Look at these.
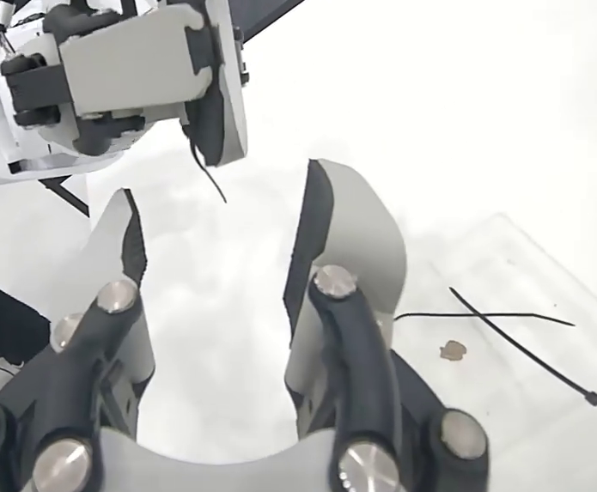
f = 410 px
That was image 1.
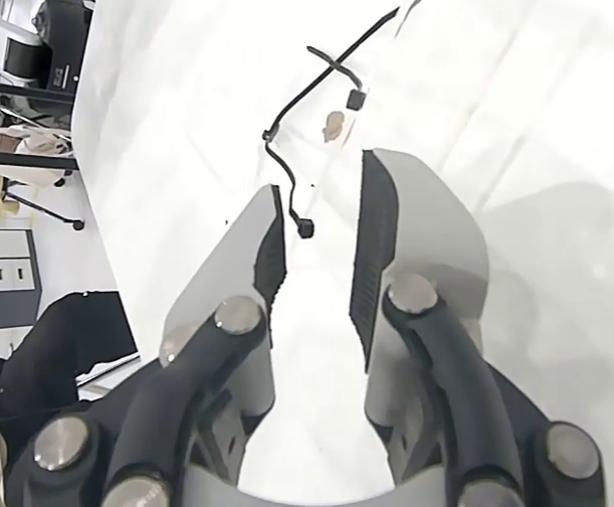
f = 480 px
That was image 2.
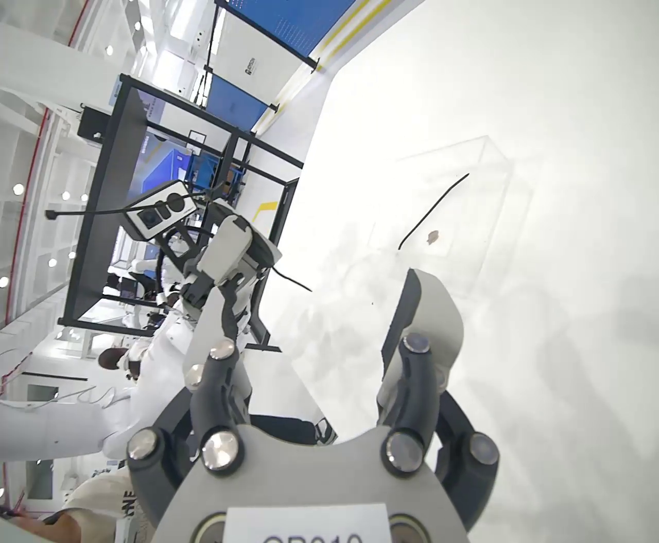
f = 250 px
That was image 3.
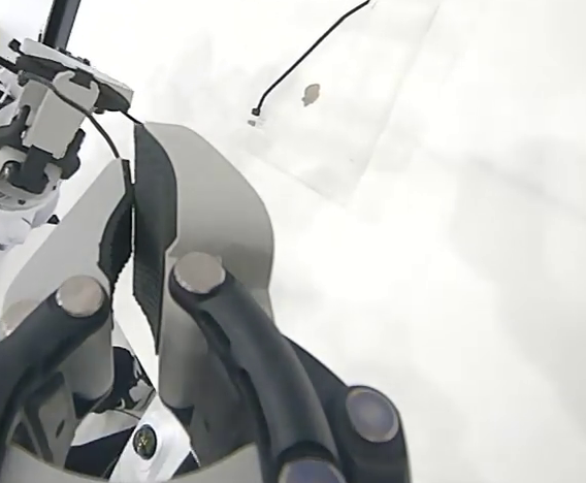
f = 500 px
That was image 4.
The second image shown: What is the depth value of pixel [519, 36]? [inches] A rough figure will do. 5 inches
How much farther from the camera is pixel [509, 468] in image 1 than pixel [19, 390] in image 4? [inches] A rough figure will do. 7 inches
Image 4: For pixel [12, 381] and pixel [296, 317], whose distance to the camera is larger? Pixel [296, 317]
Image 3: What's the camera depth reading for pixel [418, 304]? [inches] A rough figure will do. 4 inches
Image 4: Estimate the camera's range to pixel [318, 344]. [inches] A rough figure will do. 11 inches
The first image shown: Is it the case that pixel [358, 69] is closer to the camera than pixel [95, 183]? Yes
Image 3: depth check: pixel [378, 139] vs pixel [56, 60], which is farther Pixel [56, 60]
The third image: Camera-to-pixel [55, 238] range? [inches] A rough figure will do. 149 inches
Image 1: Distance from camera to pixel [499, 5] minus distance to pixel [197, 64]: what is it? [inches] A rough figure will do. 9 inches
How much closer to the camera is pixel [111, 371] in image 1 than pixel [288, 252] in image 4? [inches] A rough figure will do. 9 inches
